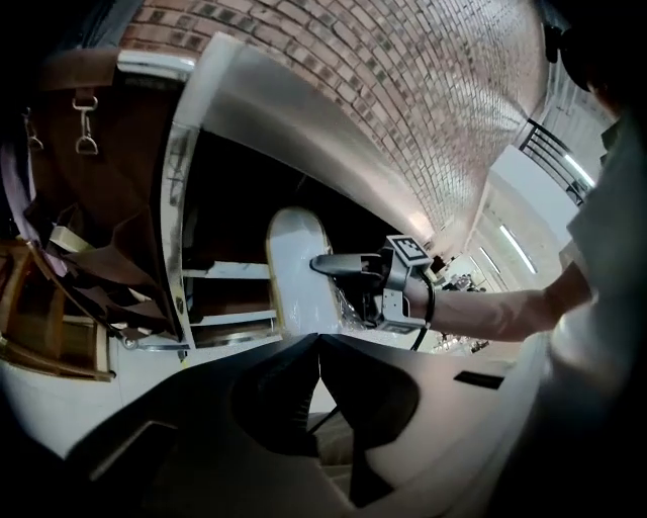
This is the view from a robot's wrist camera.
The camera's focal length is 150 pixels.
Q1. How much distance separates the camera from the surface at [392, 178]?
A: 219 mm B: 129 mm C: 373 mm
A1. A

Q2. Going by depth from the camera, is the surface at [297, 162] the nearer one relative to the surface at [388, 273]?
A: No B: Yes
A2. B

Q3. From where the camera is, is the surface at [278, 144] the more distant one compared to the surface at [326, 152]?
A: No B: Yes
A3. A

Q4. Which is the more distant of the surface at [343, 132] and the surface at [451, 189]?
A: the surface at [451, 189] B: the surface at [343, 132]
A4. A

Q5. How far is the surface at [388, 273] away from the surface at [392, 178]?
A: 153 mm B: 269 mm C: 474 mm
A5. A

